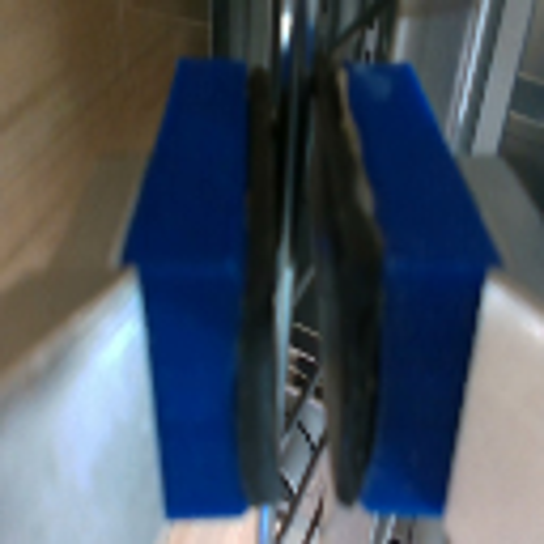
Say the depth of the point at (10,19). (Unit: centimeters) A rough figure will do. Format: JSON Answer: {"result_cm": 12}
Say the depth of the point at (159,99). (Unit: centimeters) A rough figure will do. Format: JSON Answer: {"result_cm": 19}
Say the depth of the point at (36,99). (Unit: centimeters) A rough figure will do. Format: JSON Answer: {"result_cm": 13}
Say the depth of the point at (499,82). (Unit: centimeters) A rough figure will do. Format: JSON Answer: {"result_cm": 25}
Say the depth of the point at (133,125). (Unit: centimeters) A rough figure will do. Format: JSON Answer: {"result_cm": 17}
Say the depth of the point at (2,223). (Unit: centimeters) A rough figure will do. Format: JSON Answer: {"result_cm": 13}
